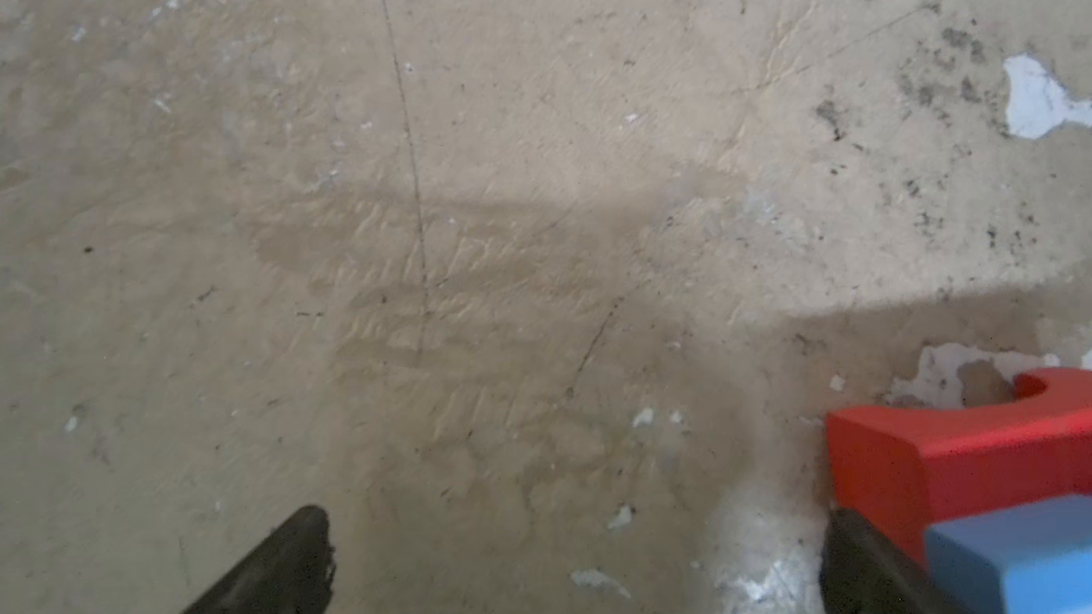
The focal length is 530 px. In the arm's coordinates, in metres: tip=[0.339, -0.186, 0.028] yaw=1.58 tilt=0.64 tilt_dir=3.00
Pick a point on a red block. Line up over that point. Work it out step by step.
Red block: at (1088, 430)
Going straight down, the gripper lands at: (562, 514)
Gap right in the picture ≈ 0.092 m
Gap up in the picture ≈ 0.019 m
Picture right, in the arm's axes = (cos(yaw), sin(yaw)) = (cos(1.58), sin(1.58)) = (-0.009, 1.000)
Picture up, in the arm's axes = (-sin(yaw), cos(yaw)) = (-1.000, -0.009)
Move = gap right × picture right + gap up × picture up = 0.092 × (-0.009, 1.000) + 0.019 × (-1.000, -0.009) = (-0.020, 0.092) m
Target = tip + move = (0.339, -0.186) + (-0.020, 0.092) = (0.319, -0.094) m
Length of the move = √((-0.020)² + 0.092²) = 0.094 m
Lined up to begin with (within 0.02 m)? 0.094 ≥ 0.02, so no
